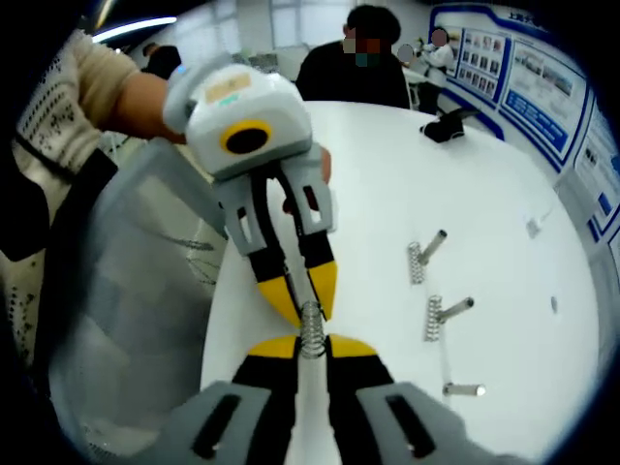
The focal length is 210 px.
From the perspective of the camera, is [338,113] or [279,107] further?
[338,113]

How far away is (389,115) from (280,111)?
0.57 metres

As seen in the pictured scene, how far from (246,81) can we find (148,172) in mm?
188

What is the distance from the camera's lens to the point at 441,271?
0.22 metres

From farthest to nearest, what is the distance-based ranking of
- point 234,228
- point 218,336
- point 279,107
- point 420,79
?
point 420,79 → point 218,336 → point 234,228 → point 279,107

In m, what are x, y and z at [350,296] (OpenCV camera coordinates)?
(0.040, 0.062, 0.211)

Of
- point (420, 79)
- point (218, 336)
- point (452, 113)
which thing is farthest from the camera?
point (420, 79)

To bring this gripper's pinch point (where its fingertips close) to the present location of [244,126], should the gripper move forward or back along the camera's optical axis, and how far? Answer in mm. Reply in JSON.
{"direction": "back", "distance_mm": 43}

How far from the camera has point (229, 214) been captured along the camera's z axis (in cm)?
13.7

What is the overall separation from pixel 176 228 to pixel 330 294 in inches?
54.82

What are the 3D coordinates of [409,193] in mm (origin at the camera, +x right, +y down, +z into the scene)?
(156, -75, 301)

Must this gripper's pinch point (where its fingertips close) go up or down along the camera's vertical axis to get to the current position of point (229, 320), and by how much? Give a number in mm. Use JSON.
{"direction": "down", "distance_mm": 26}

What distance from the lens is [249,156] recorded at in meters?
0.12

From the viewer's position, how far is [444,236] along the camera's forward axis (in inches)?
7.18

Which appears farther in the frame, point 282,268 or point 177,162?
point 177,162

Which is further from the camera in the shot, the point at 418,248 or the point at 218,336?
the point at 418,248

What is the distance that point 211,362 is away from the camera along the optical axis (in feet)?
0.55

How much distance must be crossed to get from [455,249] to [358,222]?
0.15m

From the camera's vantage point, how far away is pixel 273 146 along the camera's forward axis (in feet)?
0.37

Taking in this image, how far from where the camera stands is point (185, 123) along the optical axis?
3.51 inches

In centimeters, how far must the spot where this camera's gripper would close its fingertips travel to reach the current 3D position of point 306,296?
8.7

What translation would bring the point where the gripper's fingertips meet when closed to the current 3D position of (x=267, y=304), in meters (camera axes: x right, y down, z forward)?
(-0.053, 0.008, 0.082)

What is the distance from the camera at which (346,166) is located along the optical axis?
0.34 m

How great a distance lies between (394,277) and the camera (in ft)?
0.72

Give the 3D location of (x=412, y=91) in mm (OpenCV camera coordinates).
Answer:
(1089, -1632, 1613)

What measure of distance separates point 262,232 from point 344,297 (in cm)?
12.0

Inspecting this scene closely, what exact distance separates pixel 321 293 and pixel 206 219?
0.678 feet
